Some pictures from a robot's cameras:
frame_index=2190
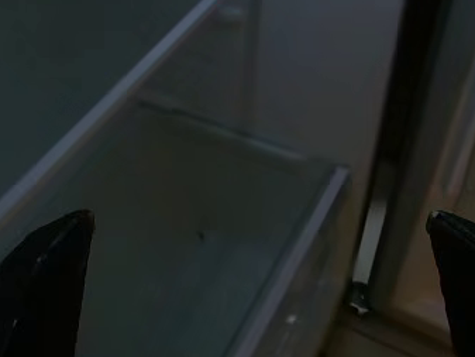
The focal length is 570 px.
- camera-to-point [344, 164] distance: 0.523 meters
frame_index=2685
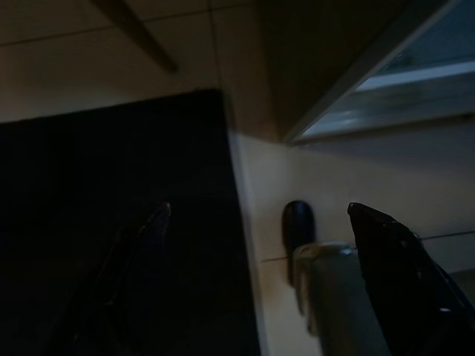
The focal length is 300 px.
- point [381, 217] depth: 0.093 meters
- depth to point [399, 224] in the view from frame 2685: 0.087 meters
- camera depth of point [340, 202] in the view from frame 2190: 0.526 meters
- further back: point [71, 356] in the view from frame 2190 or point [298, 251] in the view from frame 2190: Point [298, 251] in the view from frame 2190
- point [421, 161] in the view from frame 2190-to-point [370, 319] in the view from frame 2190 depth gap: 0.294 meters
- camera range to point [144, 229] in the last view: 0.085 meters
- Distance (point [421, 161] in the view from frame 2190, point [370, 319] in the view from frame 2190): 0.357 meters
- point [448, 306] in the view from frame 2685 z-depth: 0.064 meters
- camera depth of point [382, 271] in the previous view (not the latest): 0.669 meters
